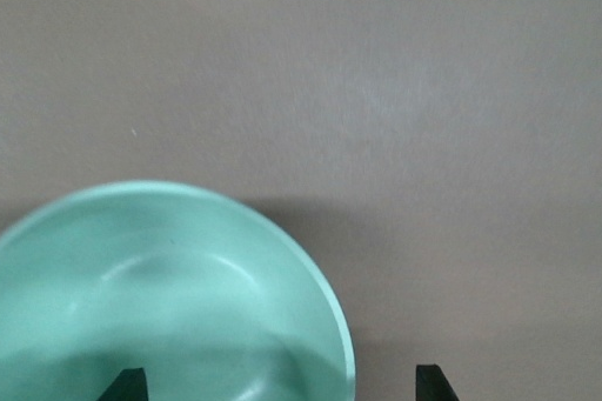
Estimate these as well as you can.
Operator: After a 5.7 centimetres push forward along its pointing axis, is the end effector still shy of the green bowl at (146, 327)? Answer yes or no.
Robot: No.
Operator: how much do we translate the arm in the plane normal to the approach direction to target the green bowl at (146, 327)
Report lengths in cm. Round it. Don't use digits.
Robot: Left: six centimetres, up: one centimetre.
